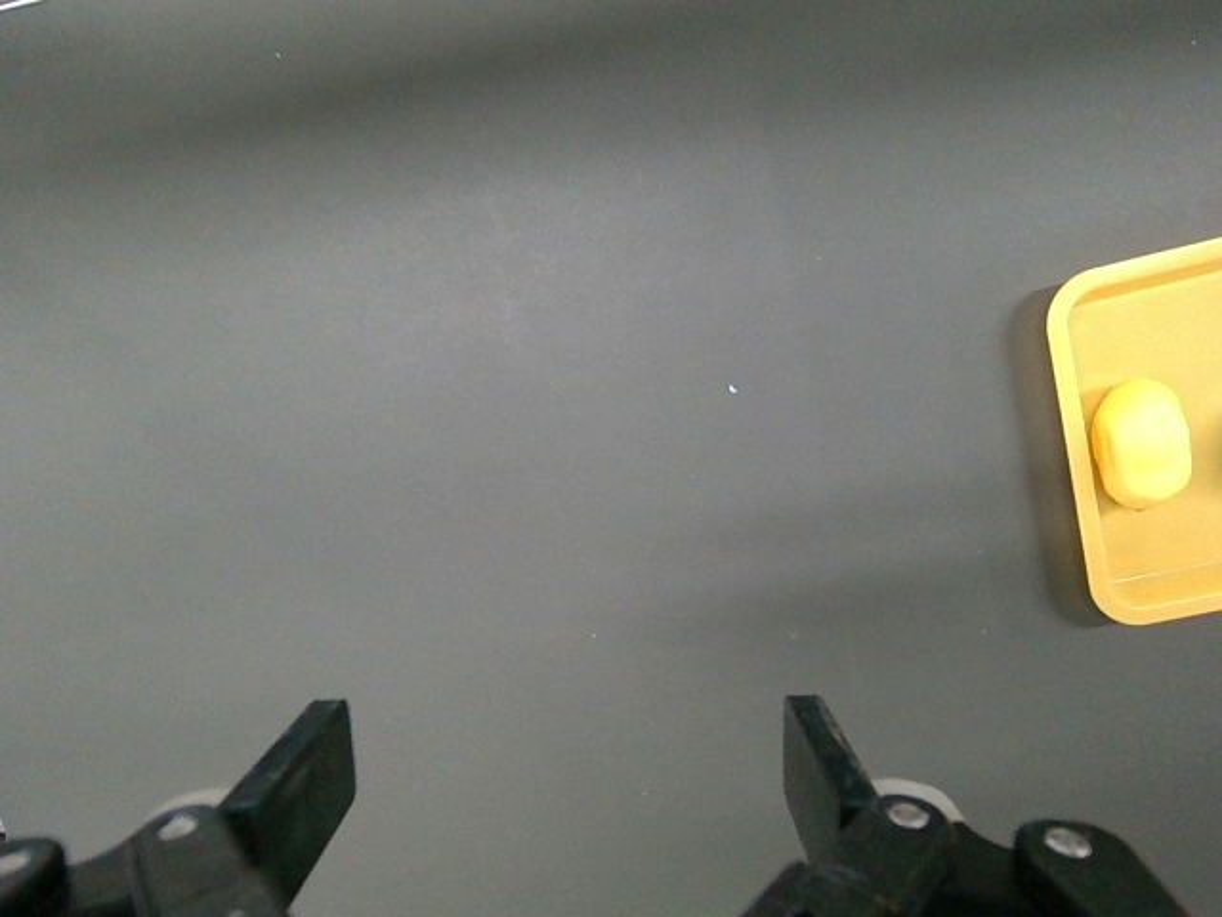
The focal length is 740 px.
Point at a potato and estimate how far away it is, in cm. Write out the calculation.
Location: (1140, 440)
Endpoints: (1121, 383), (1161, 503)
Size in pixels = sqrt((1161 - 1121)**2 + (503 - 383)**2) = 126 px
Physical size ~ 8.7 cm
Depth = focal length * physical size / size in pixels = 740 * 8.7 / 126 = 51.1 cm
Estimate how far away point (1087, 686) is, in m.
0.577
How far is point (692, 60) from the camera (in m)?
0.535
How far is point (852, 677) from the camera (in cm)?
59.0
